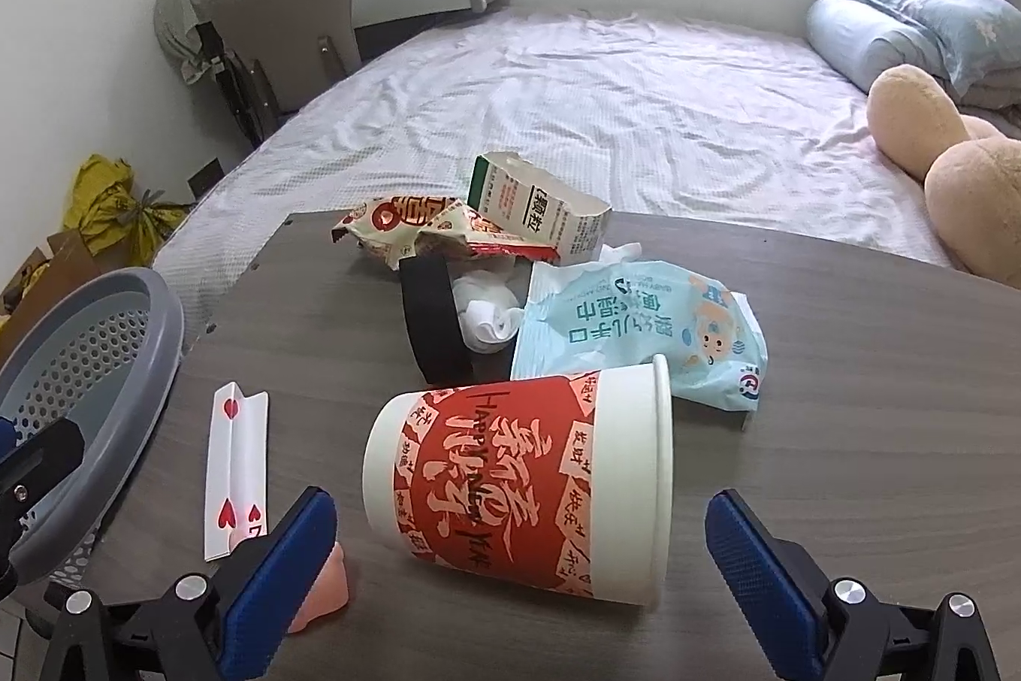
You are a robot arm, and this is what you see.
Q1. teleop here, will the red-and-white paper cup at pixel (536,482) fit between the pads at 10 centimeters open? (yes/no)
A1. yes

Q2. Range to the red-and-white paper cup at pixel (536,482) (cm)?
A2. Somewhere near 10.3 centimeters.

